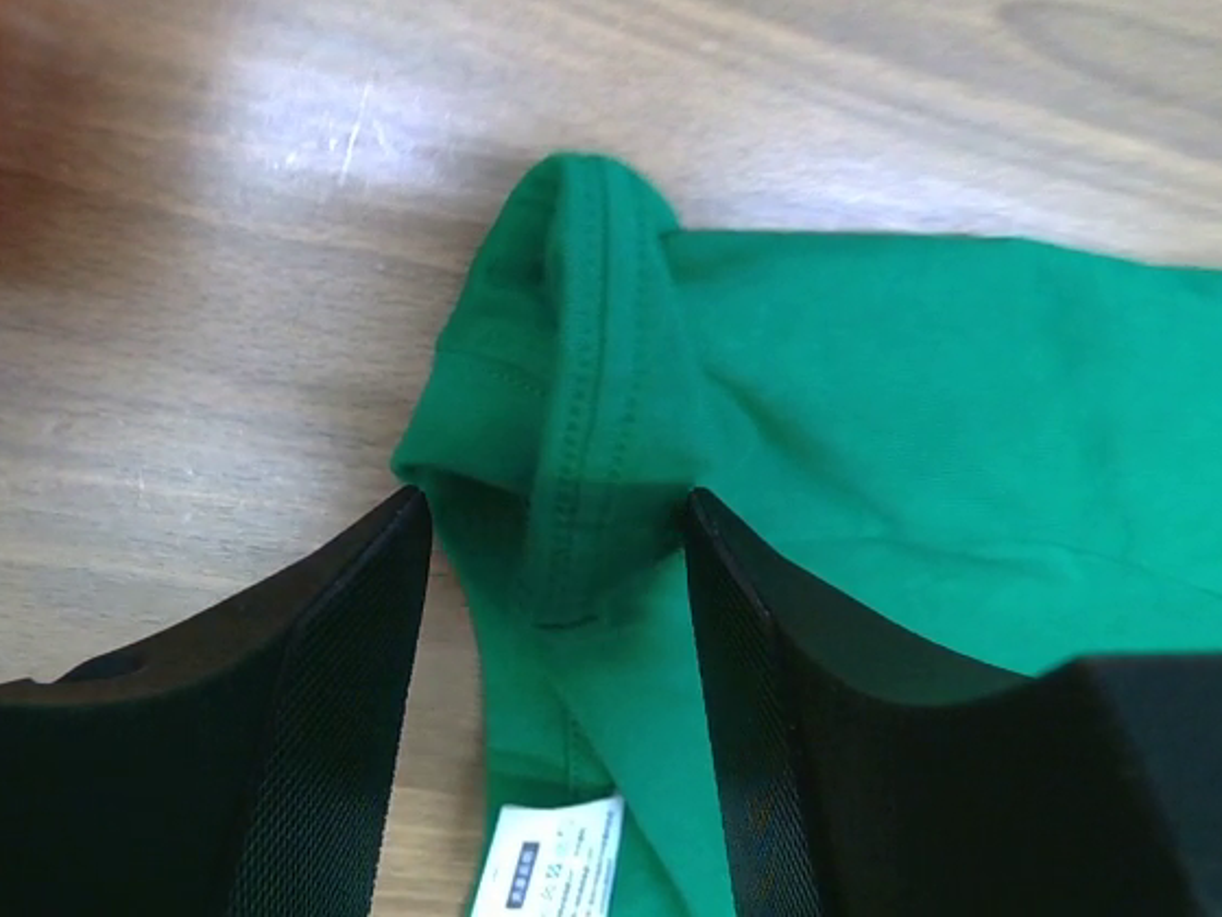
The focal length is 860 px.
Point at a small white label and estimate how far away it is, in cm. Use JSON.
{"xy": [550, 861], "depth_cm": 17.1}
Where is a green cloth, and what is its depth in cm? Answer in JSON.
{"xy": [1007, 437], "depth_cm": 17.0}
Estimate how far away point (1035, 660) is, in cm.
18.1
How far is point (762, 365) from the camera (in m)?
0.160
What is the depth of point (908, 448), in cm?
16.7
